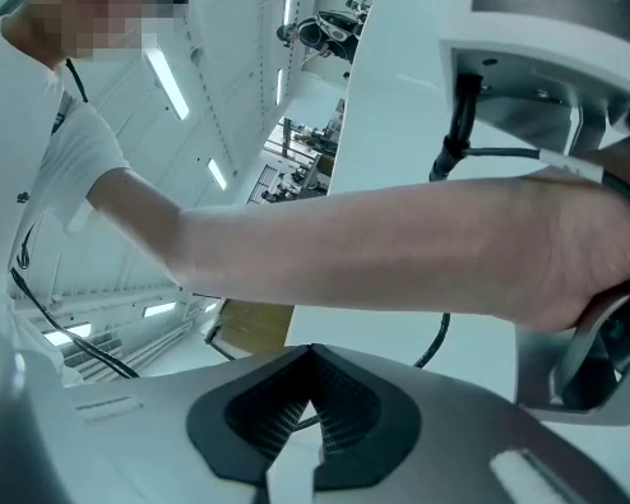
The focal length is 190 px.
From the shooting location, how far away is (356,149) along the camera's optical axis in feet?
1.579

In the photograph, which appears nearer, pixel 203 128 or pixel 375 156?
pixel 375 156

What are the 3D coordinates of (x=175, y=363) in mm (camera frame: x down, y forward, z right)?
(2601, 3500, -3252)

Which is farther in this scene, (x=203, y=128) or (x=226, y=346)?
(x=203, y=128)

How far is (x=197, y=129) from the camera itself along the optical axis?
2654 mm

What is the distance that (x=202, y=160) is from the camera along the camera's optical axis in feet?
10.740

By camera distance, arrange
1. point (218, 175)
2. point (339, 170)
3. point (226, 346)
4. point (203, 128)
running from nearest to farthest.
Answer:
point (226, 346) < point (339, 170) < point (203, 128) < point (218, 175)

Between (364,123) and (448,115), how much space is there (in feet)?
1.061

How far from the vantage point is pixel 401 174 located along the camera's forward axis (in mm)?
478

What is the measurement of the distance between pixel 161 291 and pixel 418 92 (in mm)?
4791

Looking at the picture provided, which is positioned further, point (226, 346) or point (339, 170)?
point (339, 170)

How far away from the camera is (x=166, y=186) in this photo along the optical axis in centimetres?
262.5

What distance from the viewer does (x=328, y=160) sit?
10.475 ft

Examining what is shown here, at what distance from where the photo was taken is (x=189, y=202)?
3486mm

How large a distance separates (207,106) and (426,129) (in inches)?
144.66

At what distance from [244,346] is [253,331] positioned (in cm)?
4.2

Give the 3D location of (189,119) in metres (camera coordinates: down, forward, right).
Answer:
(-2.114, 2.345, -1.992)

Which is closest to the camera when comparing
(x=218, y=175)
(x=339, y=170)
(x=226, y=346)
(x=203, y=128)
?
(x=226, y=346)

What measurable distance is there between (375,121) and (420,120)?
0.546ft

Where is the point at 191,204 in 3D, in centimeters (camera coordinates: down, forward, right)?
(-101.3, 362.4, -263.7)

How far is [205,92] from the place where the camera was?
2.316 m

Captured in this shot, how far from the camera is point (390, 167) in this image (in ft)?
1.572

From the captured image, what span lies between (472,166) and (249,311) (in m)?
0.747
